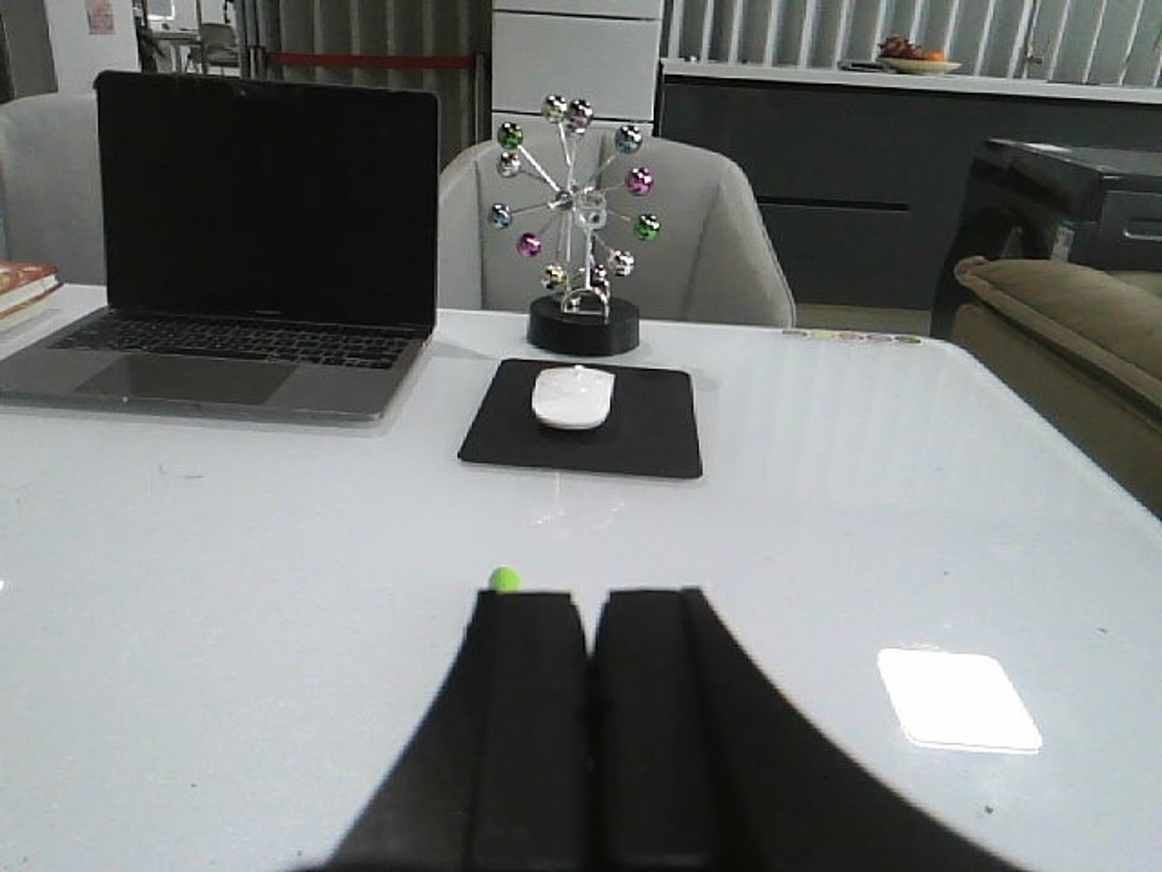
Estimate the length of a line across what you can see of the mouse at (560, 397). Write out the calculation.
Actual span ≈ 5.6 cm
Opposite edges: (532, 397), (610, 397)
Apparent span = 610 − 532 = 78 px
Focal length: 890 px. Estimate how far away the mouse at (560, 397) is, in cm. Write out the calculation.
Depth = focal length × actual span ÷ apparent span = 890 × 5.6 ÷ 78 = 63.9 cm
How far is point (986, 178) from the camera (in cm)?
204.1
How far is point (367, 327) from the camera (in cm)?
79.9
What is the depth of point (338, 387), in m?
0.67
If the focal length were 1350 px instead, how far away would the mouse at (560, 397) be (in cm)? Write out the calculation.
Depth = focal length × actual span ÷ apparent span = 1350 × 5.6 ÷ 78 = 96.9 cm
